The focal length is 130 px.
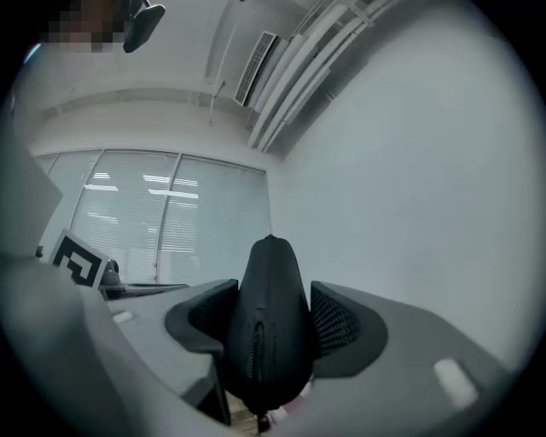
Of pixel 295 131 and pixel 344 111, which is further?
pixel 295 131

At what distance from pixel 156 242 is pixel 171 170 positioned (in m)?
0.721

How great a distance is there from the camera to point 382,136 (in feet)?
2.112

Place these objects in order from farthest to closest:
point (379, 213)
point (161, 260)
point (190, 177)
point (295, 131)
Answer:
point (295, 131), point (190, 177), point (161, 260), point (379, 213)

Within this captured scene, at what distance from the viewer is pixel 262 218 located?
55.09 inches

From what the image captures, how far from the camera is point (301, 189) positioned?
139.2cm

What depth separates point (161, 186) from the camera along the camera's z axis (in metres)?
0.972

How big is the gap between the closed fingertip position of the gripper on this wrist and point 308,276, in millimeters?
1234

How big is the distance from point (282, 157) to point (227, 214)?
121.2 centimetres

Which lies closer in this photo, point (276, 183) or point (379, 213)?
point (379, 213)

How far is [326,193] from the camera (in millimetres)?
1095

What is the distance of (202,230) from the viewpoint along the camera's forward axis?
1.070m

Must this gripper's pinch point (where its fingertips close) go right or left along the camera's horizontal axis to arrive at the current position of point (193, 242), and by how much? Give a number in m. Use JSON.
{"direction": "left", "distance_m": 0.693}

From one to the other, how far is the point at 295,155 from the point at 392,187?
3.911ft

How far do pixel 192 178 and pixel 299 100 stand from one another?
1399mm

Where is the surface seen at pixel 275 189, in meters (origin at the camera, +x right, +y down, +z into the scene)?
(0.022, -0.378, 1.597)

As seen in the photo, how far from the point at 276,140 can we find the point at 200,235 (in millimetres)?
1838

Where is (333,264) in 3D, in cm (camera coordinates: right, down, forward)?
(47.8, 36.7, 96.3)

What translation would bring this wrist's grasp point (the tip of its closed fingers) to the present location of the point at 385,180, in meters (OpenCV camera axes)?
(0.718, -0.300, 0.553)

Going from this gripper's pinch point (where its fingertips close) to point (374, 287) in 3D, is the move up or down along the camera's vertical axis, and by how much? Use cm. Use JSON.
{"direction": "down", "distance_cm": 38.8}

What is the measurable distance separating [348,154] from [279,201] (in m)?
0.908

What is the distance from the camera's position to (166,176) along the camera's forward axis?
1017 millimetres

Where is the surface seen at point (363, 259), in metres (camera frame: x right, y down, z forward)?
(0.608, 0.272, 0.753)

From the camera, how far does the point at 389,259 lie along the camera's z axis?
0.607 metres

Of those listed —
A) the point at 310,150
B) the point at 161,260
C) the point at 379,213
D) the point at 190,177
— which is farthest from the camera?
the point at 310,150

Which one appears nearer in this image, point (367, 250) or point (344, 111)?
point (367, 250)

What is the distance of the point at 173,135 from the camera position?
1.141 meters
